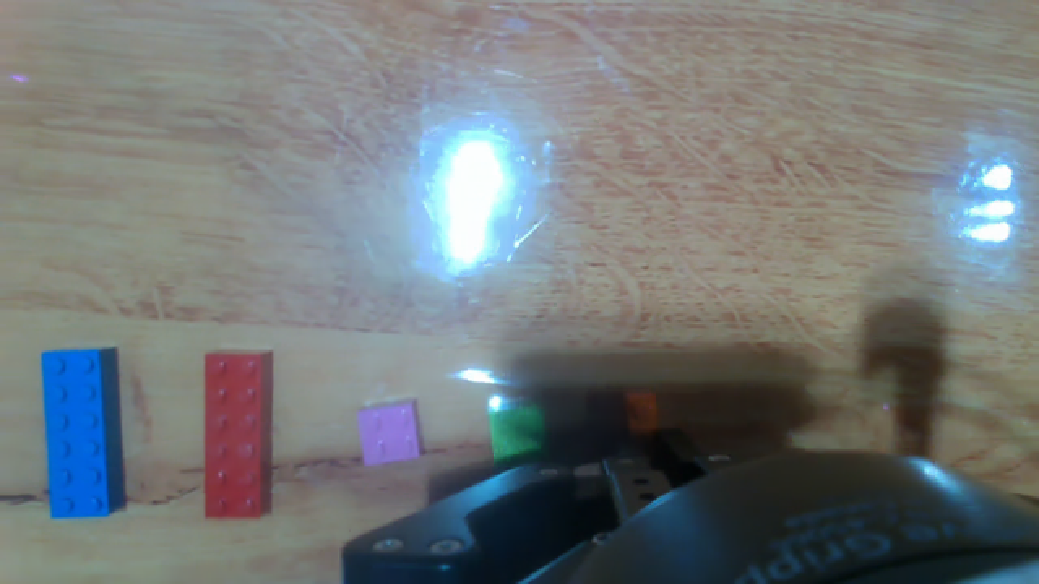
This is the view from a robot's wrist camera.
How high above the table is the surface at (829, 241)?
It's 0.0 inches up.
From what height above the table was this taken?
The camera is at 8.8 inches.
